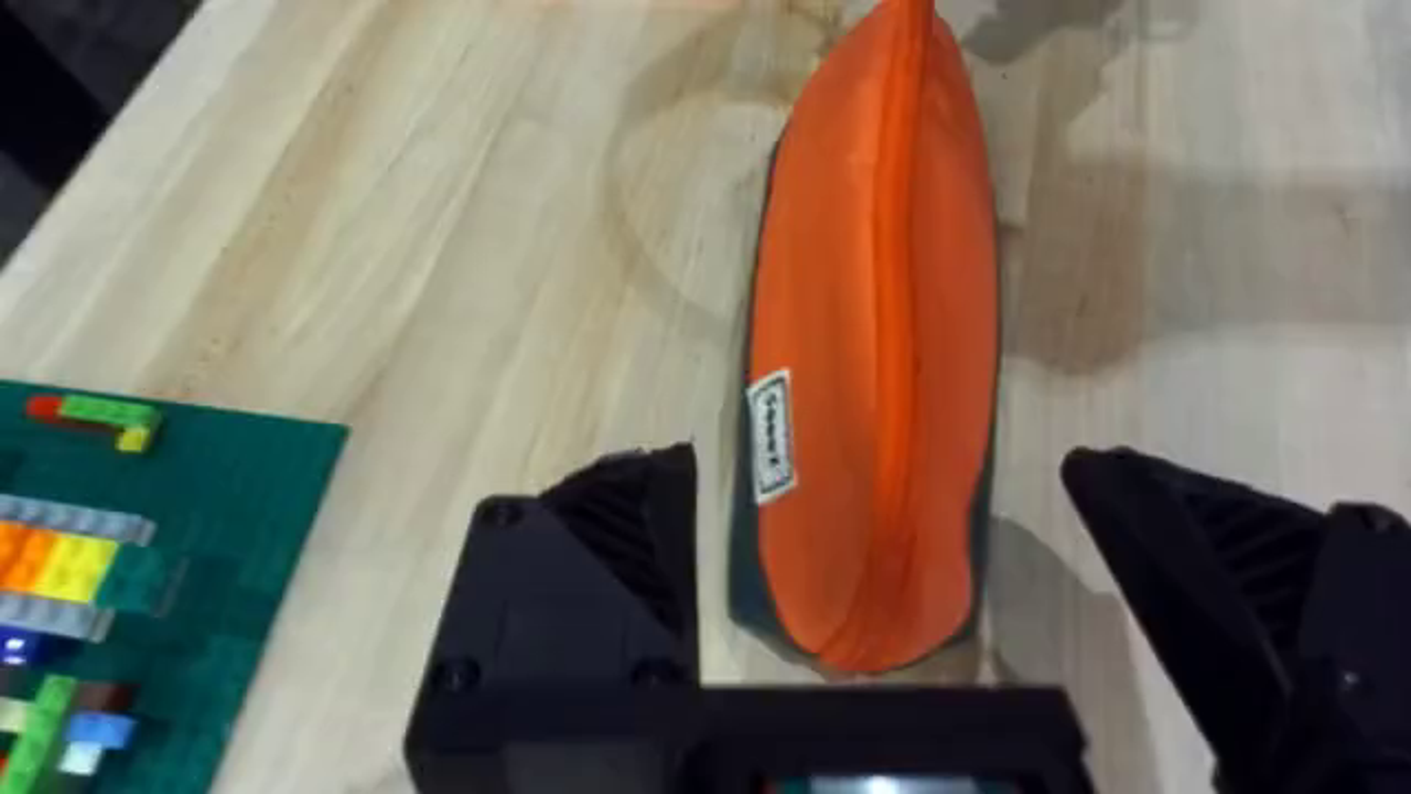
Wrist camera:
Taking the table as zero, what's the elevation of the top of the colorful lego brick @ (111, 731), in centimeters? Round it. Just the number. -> 3
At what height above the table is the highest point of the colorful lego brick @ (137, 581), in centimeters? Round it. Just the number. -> 7
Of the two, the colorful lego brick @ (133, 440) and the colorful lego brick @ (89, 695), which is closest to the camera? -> colorful lego brick @ (89, 695)
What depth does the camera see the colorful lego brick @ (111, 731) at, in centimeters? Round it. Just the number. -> 22
